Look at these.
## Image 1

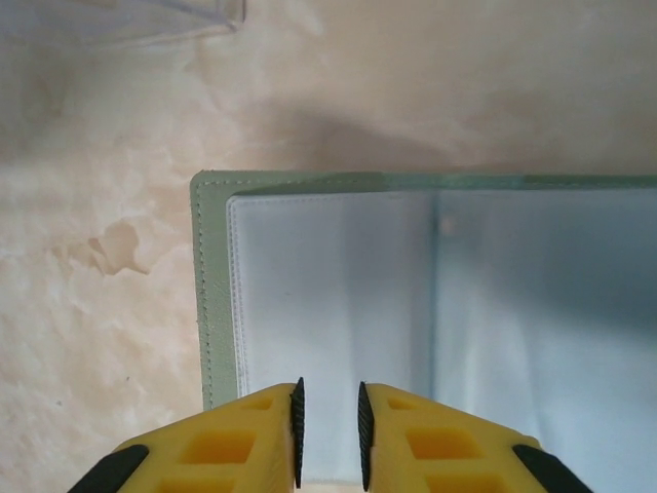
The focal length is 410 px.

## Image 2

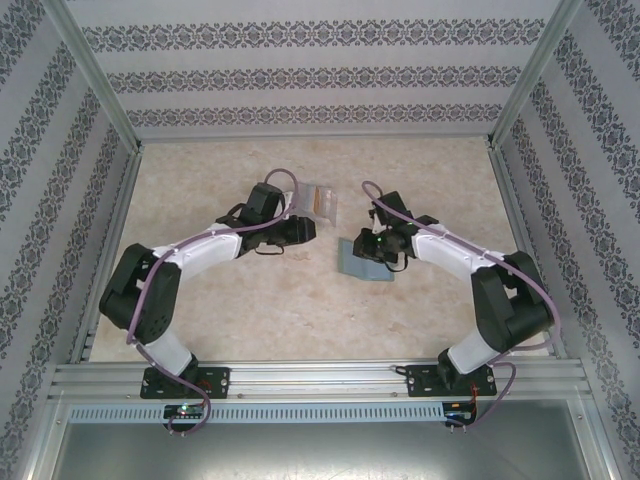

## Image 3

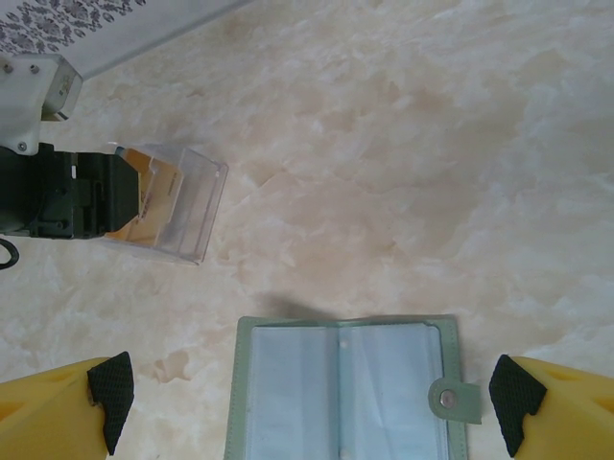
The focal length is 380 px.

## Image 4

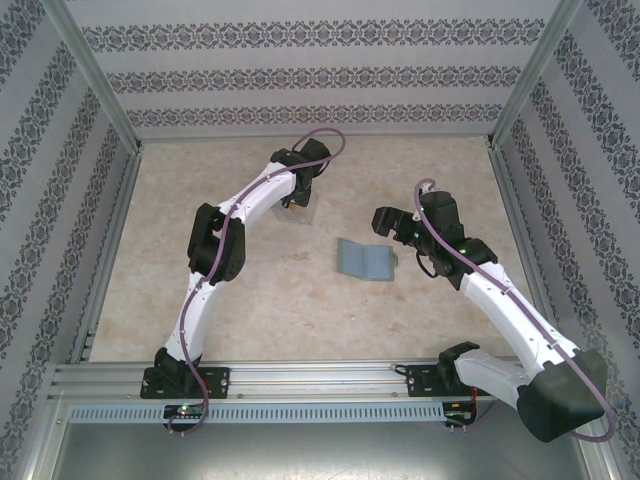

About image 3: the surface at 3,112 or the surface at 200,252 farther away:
The surface at 200,252
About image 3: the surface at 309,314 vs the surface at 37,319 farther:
The surface at 37,319
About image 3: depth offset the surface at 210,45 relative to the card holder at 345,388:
208 mm
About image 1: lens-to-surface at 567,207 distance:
105 mm
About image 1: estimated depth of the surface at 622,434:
112 mm
